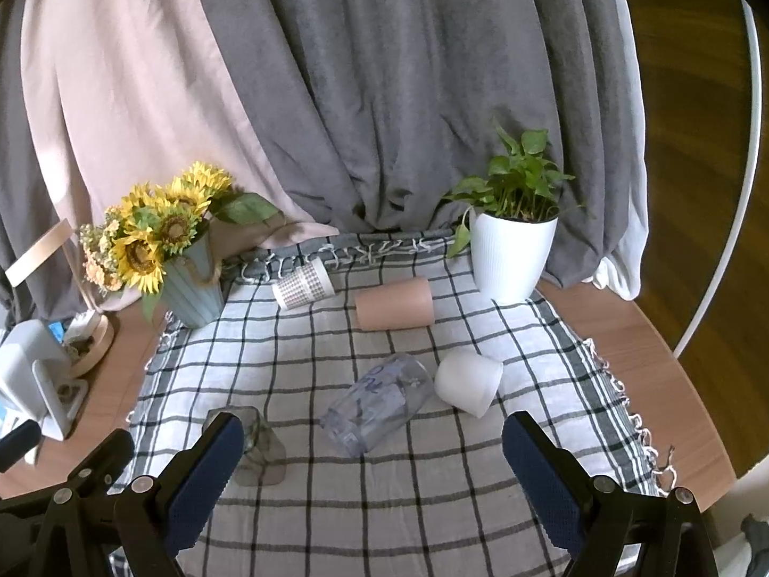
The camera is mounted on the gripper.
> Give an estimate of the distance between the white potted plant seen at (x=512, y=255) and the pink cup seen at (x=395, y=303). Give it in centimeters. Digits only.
18.4
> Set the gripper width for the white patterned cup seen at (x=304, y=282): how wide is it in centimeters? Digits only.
6.0
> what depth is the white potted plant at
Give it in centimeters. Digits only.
43.5
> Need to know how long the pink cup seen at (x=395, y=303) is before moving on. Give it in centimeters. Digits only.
10.7
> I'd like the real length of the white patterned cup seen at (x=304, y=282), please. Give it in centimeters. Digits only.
9.5
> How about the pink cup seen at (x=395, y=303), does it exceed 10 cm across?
no
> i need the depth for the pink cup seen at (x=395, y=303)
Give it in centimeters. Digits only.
45.1
